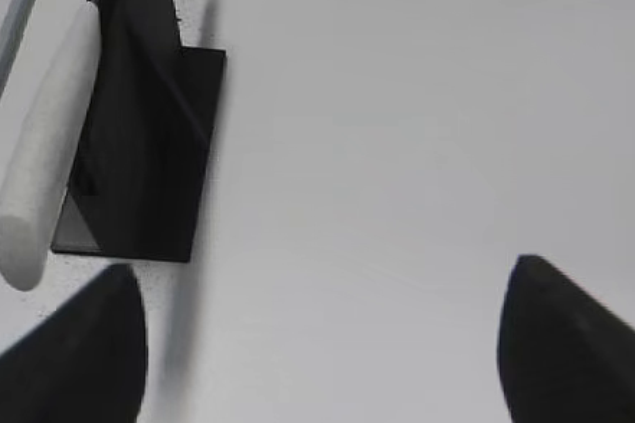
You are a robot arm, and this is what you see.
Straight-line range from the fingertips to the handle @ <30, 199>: 176 mm.
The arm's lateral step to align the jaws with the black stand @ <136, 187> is 100 mm left.
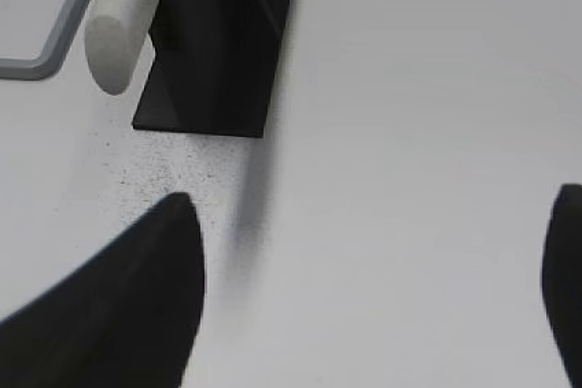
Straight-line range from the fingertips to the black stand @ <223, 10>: 306 mm.
